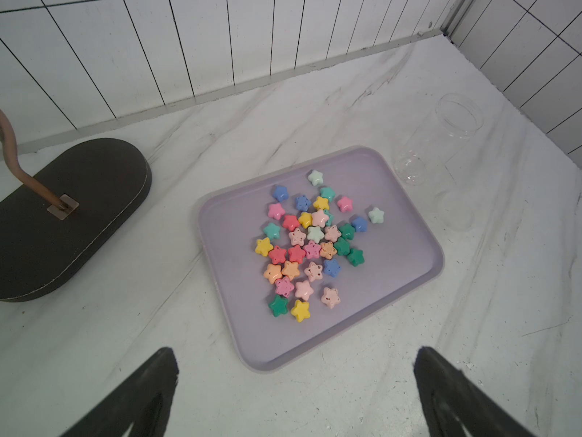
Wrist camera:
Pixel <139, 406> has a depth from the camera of 7.1 centimeters.
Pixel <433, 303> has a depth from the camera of 33.1 centimeters.
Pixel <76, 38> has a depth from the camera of 29.1 centimeters.
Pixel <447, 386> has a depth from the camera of 7.5 centimeters.
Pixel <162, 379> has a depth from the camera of 8.3 centimeters.
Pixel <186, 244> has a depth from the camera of 31.0 centimeters.
